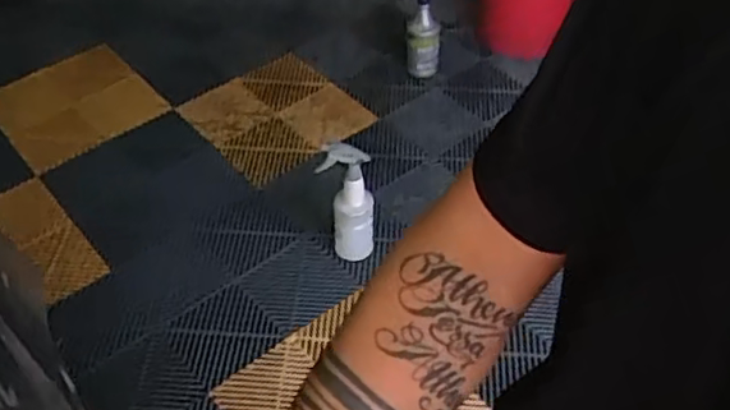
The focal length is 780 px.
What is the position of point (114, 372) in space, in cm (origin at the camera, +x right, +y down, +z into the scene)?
(-52.3, 35.0, 162.2)

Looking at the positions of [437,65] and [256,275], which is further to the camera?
[437,65]

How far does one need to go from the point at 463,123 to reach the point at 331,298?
2.287ft

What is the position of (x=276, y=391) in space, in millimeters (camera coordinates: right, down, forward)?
(-181, 382, 1598)

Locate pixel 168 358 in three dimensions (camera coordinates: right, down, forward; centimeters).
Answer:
(-41.9, 32.6, 165.4)

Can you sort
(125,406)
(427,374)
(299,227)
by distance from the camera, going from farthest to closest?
(299,227) > (125,406) > (427,374)

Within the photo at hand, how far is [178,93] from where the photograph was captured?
2.570 metres

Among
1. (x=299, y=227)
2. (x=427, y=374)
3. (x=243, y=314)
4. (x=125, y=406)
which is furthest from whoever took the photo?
(x=299, y=227)

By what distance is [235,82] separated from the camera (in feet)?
7.650

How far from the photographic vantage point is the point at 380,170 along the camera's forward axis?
80.90 inches

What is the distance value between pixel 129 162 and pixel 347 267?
0.721 metres

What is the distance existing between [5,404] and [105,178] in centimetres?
160.2

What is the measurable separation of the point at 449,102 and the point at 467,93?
0.064m

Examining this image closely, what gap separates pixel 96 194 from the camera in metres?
2.006

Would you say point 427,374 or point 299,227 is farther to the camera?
point 299,227

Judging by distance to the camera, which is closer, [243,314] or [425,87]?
[243,314]

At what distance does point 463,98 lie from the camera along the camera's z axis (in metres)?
2.248

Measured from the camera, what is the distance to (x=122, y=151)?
6.996ft

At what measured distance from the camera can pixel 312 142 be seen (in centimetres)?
213.1

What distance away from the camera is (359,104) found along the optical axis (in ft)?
7.335

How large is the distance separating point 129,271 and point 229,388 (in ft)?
1.409

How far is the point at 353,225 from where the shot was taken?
174.9cm

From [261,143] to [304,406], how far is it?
5.833ft
